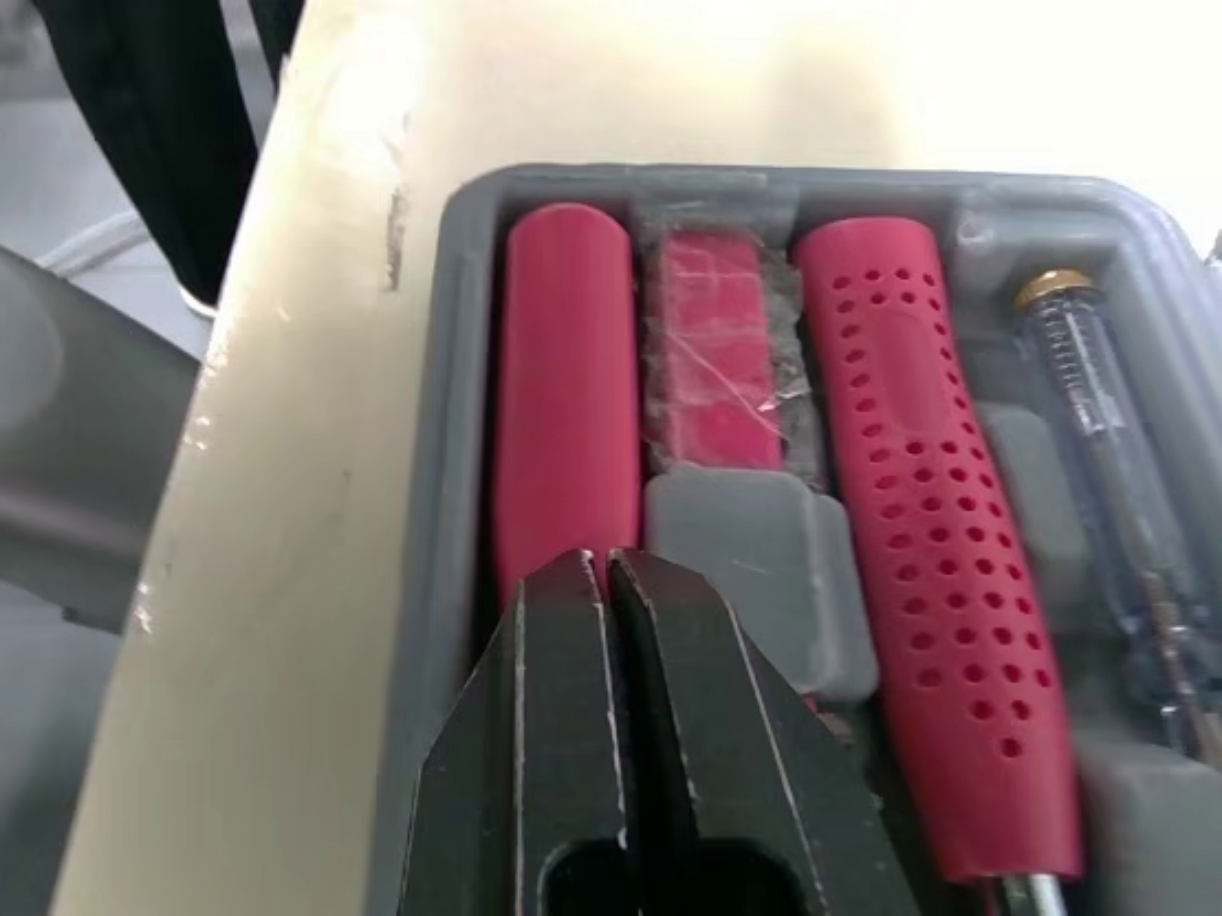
true width of the dotted red screwdriver handle seen at <928, 529> ... 2.0 centimeters
depth at the smooth red handle seen at <562, 375> ... 12.1 centimeters
